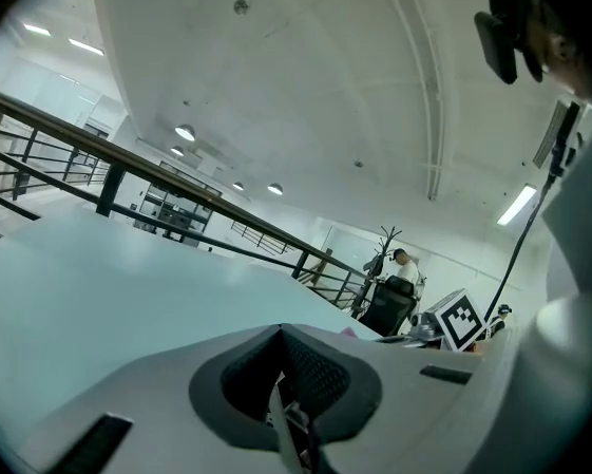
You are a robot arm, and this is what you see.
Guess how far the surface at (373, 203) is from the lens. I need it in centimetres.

The depth is 404.2 cm.

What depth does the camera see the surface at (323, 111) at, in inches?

I'd estimate 99.4 in.

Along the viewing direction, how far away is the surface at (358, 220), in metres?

Close to 4.254 m.

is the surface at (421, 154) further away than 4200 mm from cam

No.

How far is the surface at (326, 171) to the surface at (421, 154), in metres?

It comes to 2.475 m.

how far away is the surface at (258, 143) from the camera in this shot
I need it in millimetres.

Looks like 4054 mm.

